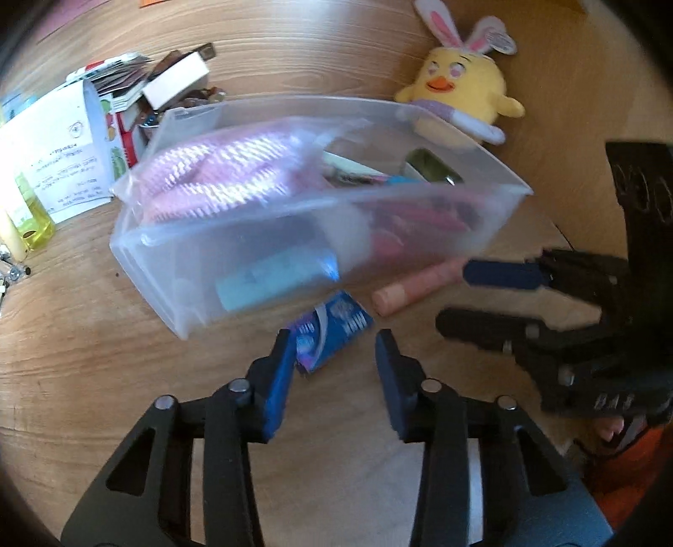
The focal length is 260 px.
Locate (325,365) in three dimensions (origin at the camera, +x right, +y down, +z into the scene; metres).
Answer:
(-0.006, 0.048, 0.131)

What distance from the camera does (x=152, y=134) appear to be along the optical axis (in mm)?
194

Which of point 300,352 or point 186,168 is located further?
point 300,352

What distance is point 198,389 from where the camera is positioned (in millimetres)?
110

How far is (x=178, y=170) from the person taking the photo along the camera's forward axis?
0.212 ft

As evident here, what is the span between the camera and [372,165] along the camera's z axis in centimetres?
26.2

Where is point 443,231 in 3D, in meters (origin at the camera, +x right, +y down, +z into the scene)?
(0.067, -0.027, 0.154)

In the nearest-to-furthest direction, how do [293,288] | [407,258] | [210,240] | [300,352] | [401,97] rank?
1. [210,240]
2. [300,352]
3. [293,288]
4. [407,258]
5. [401,97]

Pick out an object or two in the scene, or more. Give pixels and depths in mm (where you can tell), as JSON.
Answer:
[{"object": "clear plastic bin", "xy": [501, 211]}, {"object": "blue packet", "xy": [332, 328], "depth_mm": 127}, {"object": "pink pouch", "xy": [210, 181], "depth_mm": 64}, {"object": "dark green bottle", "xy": [429, 166], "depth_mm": 209}, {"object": "yellow liquid bottle", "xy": [30, 211]}, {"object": "orange tube", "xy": [421, 286], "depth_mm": 156}]

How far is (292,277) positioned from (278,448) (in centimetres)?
8.6

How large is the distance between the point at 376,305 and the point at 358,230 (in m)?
0.053

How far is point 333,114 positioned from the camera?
209 millimetres

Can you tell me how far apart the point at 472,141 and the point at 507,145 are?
0.723 feet

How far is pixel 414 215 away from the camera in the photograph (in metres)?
0.125

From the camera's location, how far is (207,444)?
4.9cm

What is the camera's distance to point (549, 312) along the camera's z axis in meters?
0.176

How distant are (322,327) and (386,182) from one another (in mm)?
140

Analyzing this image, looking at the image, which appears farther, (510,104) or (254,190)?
(510,104)
